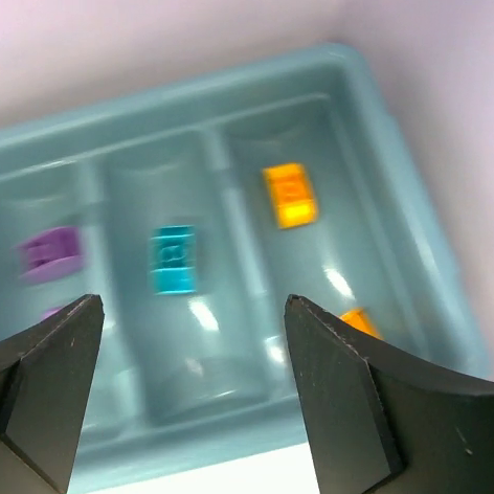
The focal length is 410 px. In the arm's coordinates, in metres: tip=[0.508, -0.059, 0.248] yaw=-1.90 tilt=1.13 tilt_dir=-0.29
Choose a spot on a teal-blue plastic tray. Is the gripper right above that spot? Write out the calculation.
Teal-blue plastic tray: at (174, 100)
Going straight down, the gripper lands at: (218, 340)
Gap right in the image ≈ -0.032 m
Gap up in the image ≈ 0.199 m
Image right, in the arm's axes = (cos(yaw), sin(yaw)) = (cos(-1.90), sin(-1.90)) = (-0.323, -0.946)
Image up, in the arm's axes = (-sin(yaw), cos(yaw)) = (0.946, -0.323)
Move = gap right · image right + gap up · image up = -0.032 · (-0.323, -0.946) + 0.199 · (0.946, -0.323) = (0.199, -0.034) m
New position = tip + move = (0.508, -0.059) + (0.199, -0.034) = (0.707, -0.093) m
Distance to move = √(0.199² + (-0.034)²) = 0.202 m
Lined up (within 0.02 m)? 0.202 ≥ 0.02, so no
